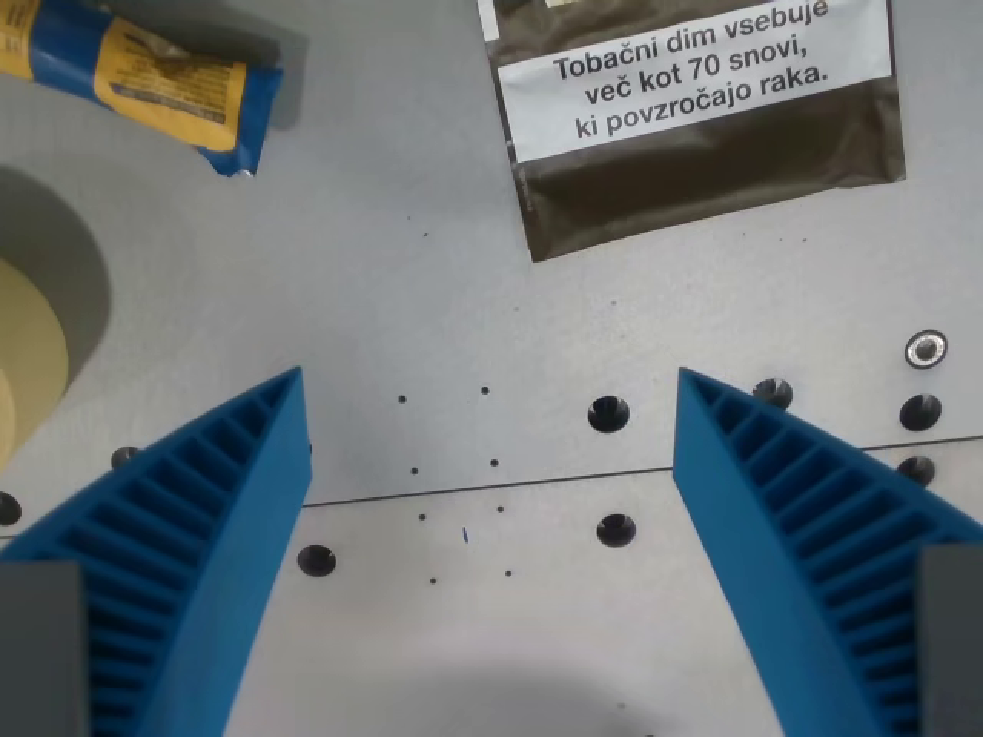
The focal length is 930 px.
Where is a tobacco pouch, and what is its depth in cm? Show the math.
Position in the image: (699, 123)
Edge pixels: (504, 132), (894, 58)
Apparent size = √((894 - 504)² + (132 - 58)²) = 397 px
True size ≈ 14.3 cm
Depth = focal length × true size / apparent size = 930 × 14.3 / 397 = 33.5 cm
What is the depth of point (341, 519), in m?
0.42
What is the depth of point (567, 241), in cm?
36.4
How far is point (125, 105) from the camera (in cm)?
31.5
